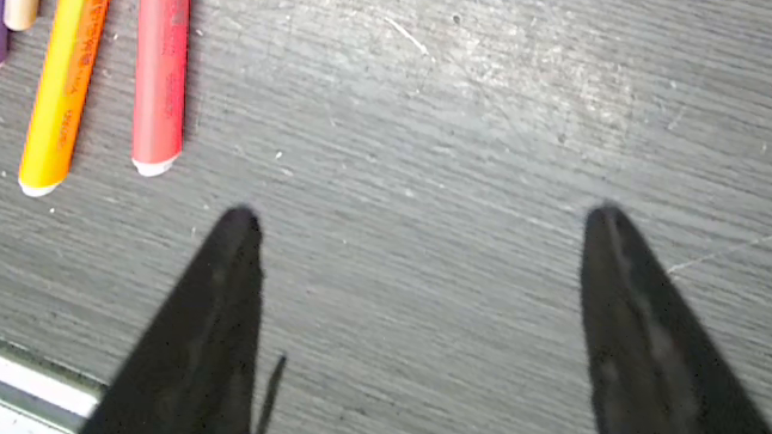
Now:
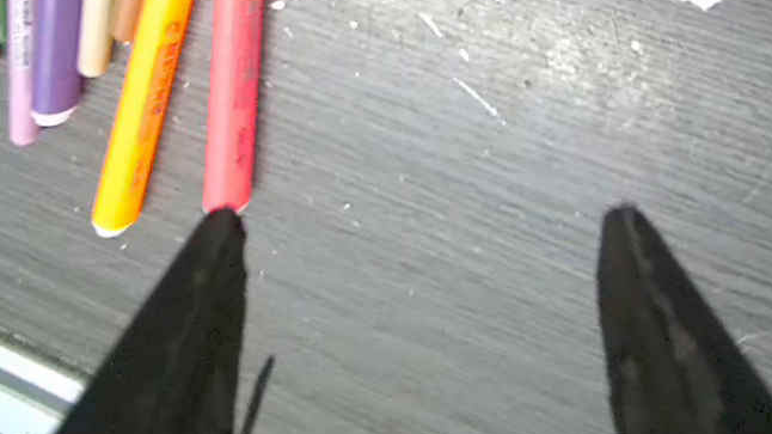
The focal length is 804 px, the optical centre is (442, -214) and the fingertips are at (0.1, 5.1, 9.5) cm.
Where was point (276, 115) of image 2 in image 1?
[207, 63]
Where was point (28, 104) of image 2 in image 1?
out of view
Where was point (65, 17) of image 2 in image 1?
out of view
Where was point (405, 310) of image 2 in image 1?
[338, 260]
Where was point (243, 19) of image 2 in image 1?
out of view
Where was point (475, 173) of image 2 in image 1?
[405, 114]
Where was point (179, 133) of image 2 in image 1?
[108, 87]
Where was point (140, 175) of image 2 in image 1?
[67, 131]
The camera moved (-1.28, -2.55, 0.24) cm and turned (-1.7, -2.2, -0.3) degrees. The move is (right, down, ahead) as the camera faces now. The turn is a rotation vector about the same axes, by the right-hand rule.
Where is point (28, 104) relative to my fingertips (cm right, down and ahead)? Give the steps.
Match in image 1: out of view, so can't triangulate
Depth ≈ 28.9 cm
Right of the camera ≈ -14.9 cm
Down from the camera ≈ 10.7 cm
Offset = (right, down, depth) − fingertips = (-14.9, 10.7, 28.9) − (0.1, 5.1, 9.5) = (-15.0, 5.6, 19.4) cm
Between the fingers? no
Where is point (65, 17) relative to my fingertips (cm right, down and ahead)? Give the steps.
Match in image 1: out of view, so can't triangulate
Depth ≈ 27.6 cm
Right of the camera ≈ -12.9 cm
Down from the camera ≈ 7.4 cm
Offset = (right, down, depth) − fingertips = (-12.9, 7.4, 27.6) − (0.1, 5.1, 9.5) = (-13.0, 2.3, 18.1) cm
Between the fingers? no
